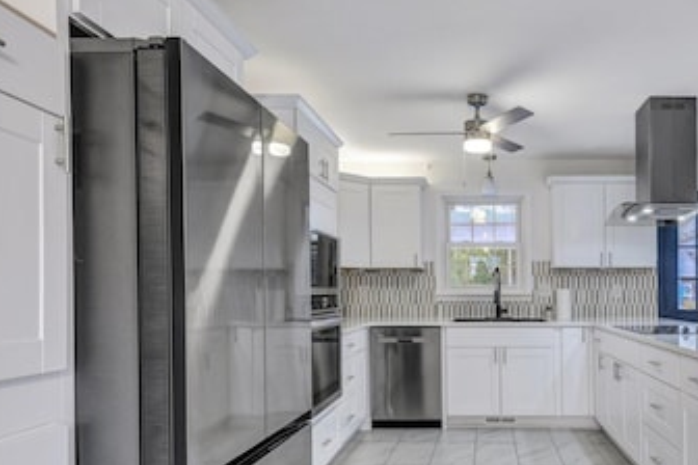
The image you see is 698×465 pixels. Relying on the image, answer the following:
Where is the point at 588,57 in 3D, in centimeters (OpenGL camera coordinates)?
(133, 97, -294)

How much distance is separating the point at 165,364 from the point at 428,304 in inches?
167

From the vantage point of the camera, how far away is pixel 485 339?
462cm

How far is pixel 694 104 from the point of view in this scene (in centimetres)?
332

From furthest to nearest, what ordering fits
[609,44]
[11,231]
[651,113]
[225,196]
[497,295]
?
1. [497,295]
2. [651,113]
3. [609,44]
4. [225,196]
5. [11,231]

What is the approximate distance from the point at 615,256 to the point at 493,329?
1401mm

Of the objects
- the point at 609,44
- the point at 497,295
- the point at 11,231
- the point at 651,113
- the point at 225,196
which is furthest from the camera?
the point at 497,295

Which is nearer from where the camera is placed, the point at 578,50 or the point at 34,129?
the point at 34,129

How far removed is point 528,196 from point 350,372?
249cm

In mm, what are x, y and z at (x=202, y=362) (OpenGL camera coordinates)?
(-357, -341, -1507)

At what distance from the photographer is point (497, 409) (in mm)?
4522

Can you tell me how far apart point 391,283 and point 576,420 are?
222 cm

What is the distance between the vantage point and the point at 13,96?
1342 mm

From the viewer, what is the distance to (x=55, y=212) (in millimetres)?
1418

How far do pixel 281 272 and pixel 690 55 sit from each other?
2.50 m

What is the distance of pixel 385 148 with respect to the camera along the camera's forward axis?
5.24 metres

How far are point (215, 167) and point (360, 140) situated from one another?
3495 mm

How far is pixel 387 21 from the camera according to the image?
2776 millimetres

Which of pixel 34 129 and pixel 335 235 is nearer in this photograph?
pixel 34 129

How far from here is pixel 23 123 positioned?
1357 millimetres

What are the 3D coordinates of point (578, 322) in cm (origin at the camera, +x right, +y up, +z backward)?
(203, -79, -452)

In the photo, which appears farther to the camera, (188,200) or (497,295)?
(497,295)

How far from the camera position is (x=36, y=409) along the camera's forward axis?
1.34m
